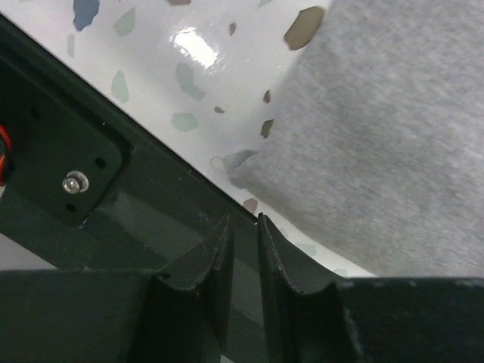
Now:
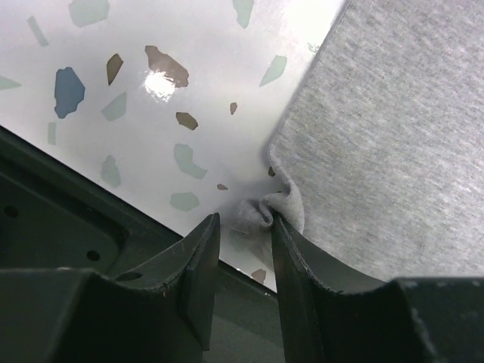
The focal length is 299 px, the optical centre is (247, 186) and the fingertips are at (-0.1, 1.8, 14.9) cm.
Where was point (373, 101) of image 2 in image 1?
[386, 54]
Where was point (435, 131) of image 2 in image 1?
[450, 90]
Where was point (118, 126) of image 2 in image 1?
[127, 42]
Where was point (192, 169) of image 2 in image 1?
[192, 89]
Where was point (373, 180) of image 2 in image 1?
[379, 136]
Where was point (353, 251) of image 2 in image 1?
[354, 207]
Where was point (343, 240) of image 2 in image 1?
[346, 194]
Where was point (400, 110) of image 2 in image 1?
[414, 65]
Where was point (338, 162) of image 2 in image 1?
[345, 115]
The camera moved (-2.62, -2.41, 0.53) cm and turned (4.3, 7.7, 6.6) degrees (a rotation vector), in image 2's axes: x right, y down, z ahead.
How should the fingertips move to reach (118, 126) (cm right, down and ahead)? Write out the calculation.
Same point in image 1: (127, 42)
Lens distortion: small
With the camera's turn undone = (127, 42) rotated by (-4.3, -7.7, -6.6) degrees = (67, 77)
Shift in x = 67 - 118 = -51 px
Pixels from centre = 67 - 247 = -180 px
Depth = (focal length * move right - pixels from centre * move ahead) / shift = (299 * (-2.62) - (-180) * 0.53) / (-51) = (-783.38 - (-95.4)) / (-51) = -687.98 / (-51) = 13.5 cm
Right of the camera = (x - centre x) * depth / focal length = (118 - 247) * 13.5 / 299 = -5.8 cm
Down from the camera = (y - centre y) * depth / focal length = (126 - 186) * 13.5 / 299 = -2.7 cm
Offset = (right, down, depth) - fingertips = (-5.8, -2.7, 13.5) - (-0.1, 1.8, 14.9) = (-5.7, -4.5, -1.4) cm
Between the fingers? no
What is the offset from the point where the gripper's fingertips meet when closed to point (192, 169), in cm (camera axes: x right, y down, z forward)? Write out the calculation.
Same point in image 1: (192, 89)
Lens distortion: small
With the camera's turn undone = (192, 89) rotated by (-4.3, -7.7, -6.6) degrees = (141, 120)
Shift in x = 141 - 192 = -51 px
Pixels from centre = 141 - 247 = -106 px
Depth = (focal length * move right - pixels from centre * move ahead) / shift = (299 * (-2.62) - (-106) * 0.53) / (-51) = (-783.38 - (-56.18)) / (-51) = -727.2 / (-51) = 14.3 cm
Right of the camera = (x - centre x) * depth / focal length = (192 - 247) * 14.3 / 299 = -2.6 cm
Down from the camera = (y - centre y) * depth / focal length = (169 - 186) * 14.3 / 299 = -0.8 cm
Offset = (right, down, depth) - fingertips = (-2.6, -0.8, 14.3) - (-0.1, 1.8, 14.9) = (-2.5, -2.6, -0.6) cm
Between the fingers? no
